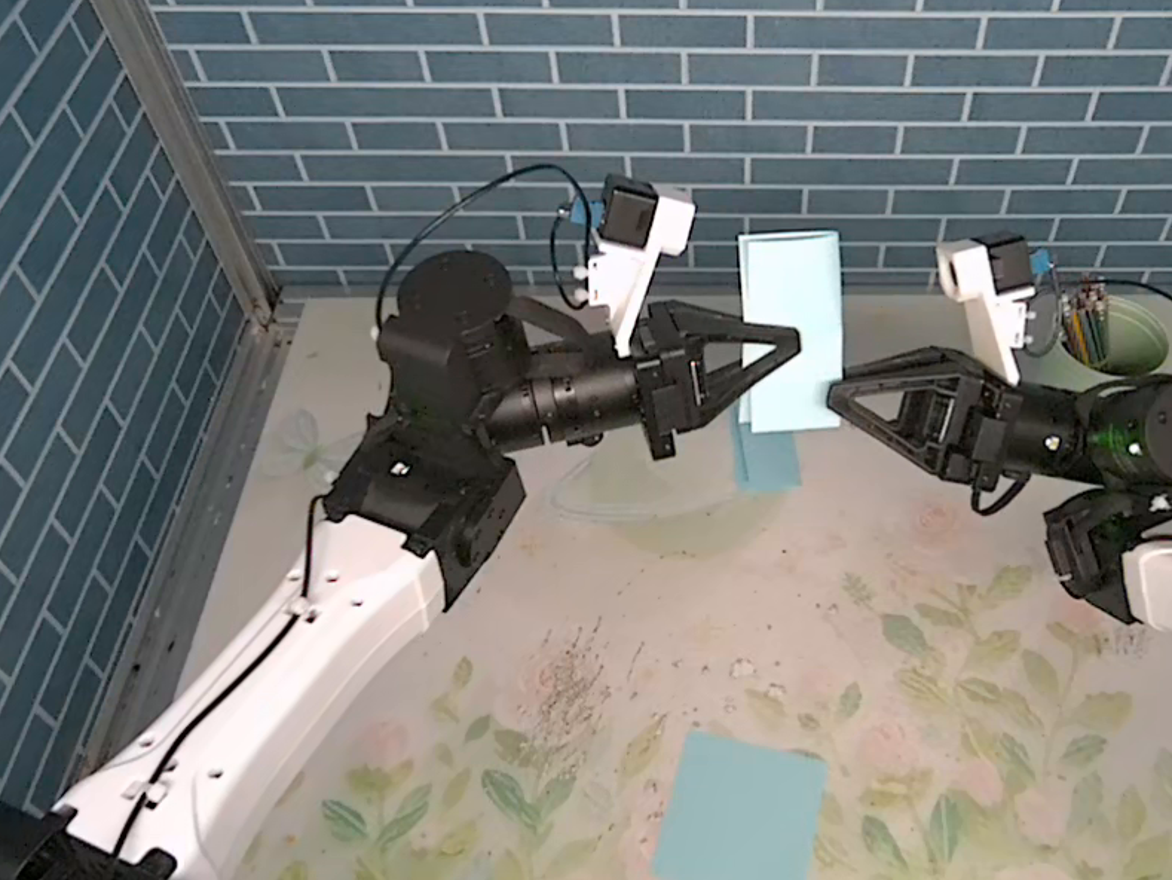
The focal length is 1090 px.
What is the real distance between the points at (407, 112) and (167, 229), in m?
0.264
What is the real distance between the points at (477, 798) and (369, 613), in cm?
43.3
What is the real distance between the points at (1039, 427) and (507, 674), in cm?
52.1
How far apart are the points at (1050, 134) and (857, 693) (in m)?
0.588
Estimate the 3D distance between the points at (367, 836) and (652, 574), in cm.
31.5
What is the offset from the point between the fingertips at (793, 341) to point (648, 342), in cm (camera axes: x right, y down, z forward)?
-8.1, 0.3, -5.8
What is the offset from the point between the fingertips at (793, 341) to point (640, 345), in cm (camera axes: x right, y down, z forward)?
-8.5, 0.5, -6.3
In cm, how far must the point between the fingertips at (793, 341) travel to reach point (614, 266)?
12.0
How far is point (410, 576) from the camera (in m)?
0.524
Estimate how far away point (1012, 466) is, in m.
0.674
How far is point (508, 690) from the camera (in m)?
0.930
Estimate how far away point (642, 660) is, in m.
0.952
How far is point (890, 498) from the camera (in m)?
1.064
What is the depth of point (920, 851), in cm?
85.0
